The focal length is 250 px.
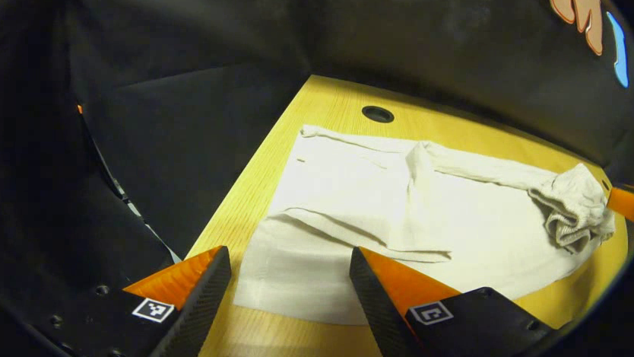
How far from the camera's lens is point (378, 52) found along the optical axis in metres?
0.350

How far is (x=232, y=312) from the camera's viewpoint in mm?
140

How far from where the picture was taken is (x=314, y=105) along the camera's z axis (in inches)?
14.56

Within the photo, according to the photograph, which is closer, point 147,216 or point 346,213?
point 346,213

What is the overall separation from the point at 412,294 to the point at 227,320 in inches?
4.77

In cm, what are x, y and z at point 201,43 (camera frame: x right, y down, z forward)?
(-18.0, -23.8, 29.6)

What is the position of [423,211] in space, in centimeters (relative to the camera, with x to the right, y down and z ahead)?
(10.4, 3.9, 22.0)

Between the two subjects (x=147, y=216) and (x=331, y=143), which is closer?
(x=331, y=143)

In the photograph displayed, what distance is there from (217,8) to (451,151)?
419mm

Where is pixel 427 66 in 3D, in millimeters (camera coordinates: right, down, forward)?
(195, -208, 344)

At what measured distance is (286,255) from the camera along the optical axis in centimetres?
17.5

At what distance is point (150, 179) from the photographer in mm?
448

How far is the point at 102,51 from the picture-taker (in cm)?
22.4

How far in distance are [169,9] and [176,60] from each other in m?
0.102

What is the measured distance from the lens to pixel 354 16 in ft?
0.952

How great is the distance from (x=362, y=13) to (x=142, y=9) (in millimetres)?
346

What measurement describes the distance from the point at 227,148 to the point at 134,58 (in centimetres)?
27.2

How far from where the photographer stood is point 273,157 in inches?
10.61

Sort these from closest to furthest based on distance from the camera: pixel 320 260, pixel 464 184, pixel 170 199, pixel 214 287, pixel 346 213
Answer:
pixel 214 287
pixel 320 260
pixel 346 213
pixel 464 184
pixel 170 199

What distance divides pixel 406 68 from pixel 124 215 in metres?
0.731

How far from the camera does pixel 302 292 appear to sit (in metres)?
0.157

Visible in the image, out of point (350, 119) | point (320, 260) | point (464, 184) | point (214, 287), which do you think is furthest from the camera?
point (350, 119)

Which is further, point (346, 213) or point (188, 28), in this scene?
point (188, 28)
